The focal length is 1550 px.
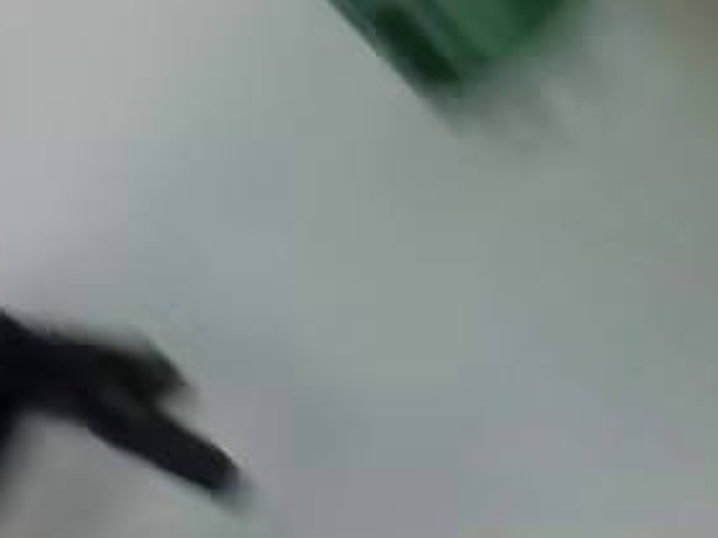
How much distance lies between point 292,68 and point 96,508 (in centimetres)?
16.3

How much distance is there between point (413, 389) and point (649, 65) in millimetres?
115

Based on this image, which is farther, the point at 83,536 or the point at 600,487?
the point at 83,536

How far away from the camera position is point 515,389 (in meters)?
0.408

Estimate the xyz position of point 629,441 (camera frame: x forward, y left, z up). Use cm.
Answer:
(37.9, -6.6, -4.2)

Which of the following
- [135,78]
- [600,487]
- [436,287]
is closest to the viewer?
[600,487]

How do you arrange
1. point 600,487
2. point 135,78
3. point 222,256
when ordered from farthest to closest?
point 135,78
point 222,256
point 600,487

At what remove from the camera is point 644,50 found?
446mm

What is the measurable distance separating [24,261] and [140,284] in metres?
0.065

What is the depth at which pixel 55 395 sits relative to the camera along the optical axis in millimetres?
379

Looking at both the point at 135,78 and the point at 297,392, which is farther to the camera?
the point at 135,78

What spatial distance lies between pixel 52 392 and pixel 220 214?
0.493ft

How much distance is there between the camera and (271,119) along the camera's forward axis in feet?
1.736

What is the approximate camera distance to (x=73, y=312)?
53.5 centimetres

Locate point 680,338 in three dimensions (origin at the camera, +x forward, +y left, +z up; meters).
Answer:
(0.387, -0.081, -0.018)

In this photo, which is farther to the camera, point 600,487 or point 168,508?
point 168,508

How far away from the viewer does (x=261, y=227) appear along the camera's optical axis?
19.78 inches

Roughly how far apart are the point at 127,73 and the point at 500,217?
204 mm

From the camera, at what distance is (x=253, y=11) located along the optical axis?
0.569 metres

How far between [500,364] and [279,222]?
112 mm

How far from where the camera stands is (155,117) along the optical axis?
1.865 ft

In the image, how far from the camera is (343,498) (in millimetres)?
423

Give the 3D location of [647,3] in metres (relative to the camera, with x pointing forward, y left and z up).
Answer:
(0.457, -0.085, 0.079)
